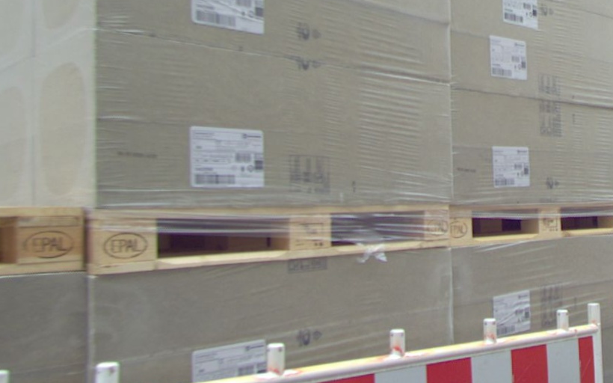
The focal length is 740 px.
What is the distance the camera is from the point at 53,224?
182cm

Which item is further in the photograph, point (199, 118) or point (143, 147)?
point (199, 118)

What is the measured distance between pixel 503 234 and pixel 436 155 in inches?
23.5

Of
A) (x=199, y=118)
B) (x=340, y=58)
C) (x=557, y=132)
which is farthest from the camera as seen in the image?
(x=557, y=132)

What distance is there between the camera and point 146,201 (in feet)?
6.20

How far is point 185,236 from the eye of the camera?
7.94 ft

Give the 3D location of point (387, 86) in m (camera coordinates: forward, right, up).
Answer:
(2.37, 0.26, 0.32)

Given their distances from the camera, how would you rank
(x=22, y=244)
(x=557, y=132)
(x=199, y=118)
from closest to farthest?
(x=22, y=244)
(x=199, y=118)
(x=557, y=132)

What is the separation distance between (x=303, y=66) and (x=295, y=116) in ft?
0.46

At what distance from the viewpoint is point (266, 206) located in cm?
207

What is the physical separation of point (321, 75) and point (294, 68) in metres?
0.08

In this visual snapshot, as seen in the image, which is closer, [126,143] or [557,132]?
[126,143]

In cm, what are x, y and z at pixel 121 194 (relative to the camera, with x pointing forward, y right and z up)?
(184, -42, 0)

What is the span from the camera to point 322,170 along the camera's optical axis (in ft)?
7.15

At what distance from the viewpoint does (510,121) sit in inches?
109

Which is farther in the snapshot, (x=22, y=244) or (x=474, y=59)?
(x=474, y=59)

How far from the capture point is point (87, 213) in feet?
6.11

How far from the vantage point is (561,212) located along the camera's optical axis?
9.59 feet

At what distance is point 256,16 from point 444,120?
2.45 ft

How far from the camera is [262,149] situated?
81.2 inches

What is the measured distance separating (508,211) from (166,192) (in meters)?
1.66

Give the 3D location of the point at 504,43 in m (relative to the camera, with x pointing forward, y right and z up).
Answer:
(2.75, 0.75, 0.55)

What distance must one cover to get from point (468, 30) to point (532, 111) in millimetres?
448
